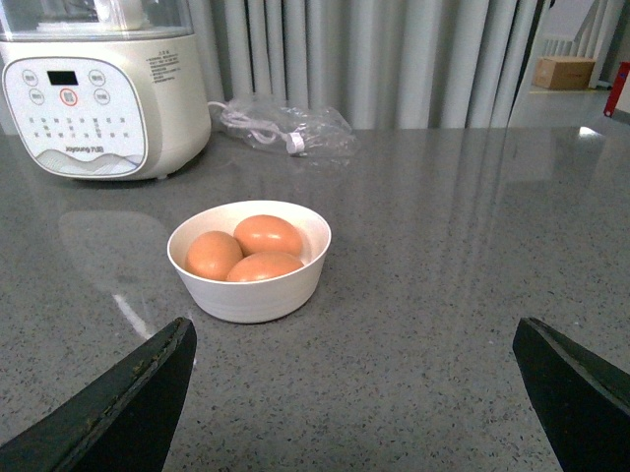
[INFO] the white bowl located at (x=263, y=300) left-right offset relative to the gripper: left: 0.042 m
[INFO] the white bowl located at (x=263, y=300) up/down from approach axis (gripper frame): down: 0.092 m
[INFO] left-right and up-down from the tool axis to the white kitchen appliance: left: 0.233 m, up: 0.009 m
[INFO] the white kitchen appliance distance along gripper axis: 0.361 m
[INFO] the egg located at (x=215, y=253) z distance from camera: 0.281 m
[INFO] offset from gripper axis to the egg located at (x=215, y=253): left: 0.081 m, down: 0.079 m
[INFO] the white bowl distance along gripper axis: 0.126 m
